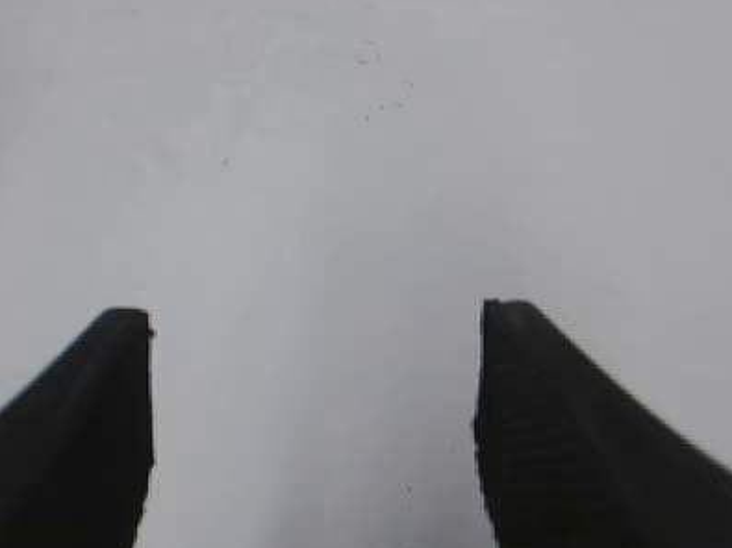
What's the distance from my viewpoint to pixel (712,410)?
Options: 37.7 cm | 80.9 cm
37.7 cm
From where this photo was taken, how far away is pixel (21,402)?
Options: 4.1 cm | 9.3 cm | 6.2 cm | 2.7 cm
9.3 cm
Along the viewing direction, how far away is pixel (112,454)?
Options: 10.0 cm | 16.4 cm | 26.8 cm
10.0 cm
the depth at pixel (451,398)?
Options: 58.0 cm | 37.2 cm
37.2 cm
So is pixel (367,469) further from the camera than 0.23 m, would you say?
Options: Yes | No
Yes
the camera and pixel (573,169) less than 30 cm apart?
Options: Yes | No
No
